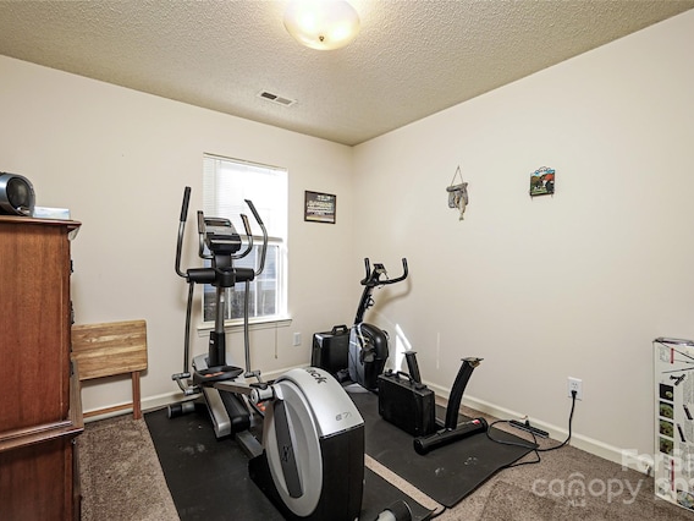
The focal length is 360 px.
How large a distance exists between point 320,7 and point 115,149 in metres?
2.00

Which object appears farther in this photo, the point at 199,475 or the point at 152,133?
the point at 152,133

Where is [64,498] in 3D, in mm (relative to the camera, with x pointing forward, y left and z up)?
(1148, 870, -733)

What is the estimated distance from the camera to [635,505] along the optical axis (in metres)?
1.76

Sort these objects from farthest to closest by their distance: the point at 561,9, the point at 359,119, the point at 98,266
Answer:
1. the point at 359,119
2. the point at 98,266
3. the point at 561,9

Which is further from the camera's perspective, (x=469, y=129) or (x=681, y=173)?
(x=469, y=129)

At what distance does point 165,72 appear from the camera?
260 cm

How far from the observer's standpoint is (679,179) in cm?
190

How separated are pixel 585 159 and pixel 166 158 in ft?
10.1

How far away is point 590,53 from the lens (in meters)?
2.22

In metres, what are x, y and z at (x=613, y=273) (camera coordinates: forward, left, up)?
(2.15, -1.61, -0.08)

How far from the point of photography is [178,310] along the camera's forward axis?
3.09 m

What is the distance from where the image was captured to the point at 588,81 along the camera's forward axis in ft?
7.35

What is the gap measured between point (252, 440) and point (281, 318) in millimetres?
1442

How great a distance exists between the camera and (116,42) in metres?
2.24

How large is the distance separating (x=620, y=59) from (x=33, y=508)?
3.33 meters

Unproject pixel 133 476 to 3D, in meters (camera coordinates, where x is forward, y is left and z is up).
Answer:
(2.04, 1.17, -1.19)

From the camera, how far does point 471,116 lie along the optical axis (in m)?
2.94

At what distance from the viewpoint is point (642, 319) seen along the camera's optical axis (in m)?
2.04

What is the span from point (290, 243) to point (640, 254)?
282 centimetres

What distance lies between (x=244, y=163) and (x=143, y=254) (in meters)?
1.21

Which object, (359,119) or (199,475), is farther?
(359,119)

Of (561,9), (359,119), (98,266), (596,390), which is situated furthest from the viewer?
(359,119)
